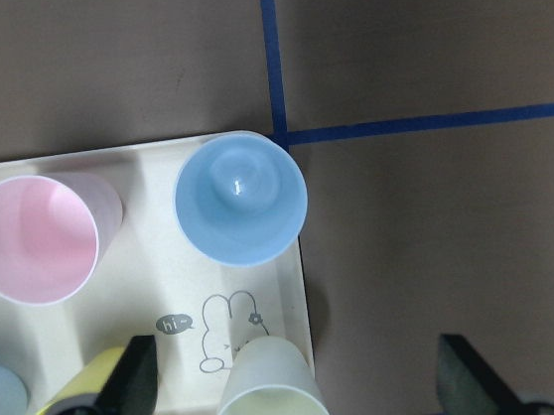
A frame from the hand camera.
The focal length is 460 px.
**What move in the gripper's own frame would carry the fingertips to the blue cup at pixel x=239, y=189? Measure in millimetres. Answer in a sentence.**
In the end effector's own frame, reaching the blue cup at pixel x=239, y=189 takes a move of 33 millimetres left, 29 millimetres up and 187 millimetres forward.

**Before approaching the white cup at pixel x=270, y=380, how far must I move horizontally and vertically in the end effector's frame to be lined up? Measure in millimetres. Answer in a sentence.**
Aligning the claw with the white cup at pixel x=270, y=380 in the tool frame takes 10 millimetres left and 80 millimetres down.

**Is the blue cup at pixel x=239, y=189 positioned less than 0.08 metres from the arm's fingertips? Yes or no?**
no

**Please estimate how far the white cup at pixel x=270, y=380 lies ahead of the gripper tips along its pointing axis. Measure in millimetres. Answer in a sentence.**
Measured along the approach axis, the fingertips are short of the white cup at pixel x=270, y=380 by 114 millimetres.

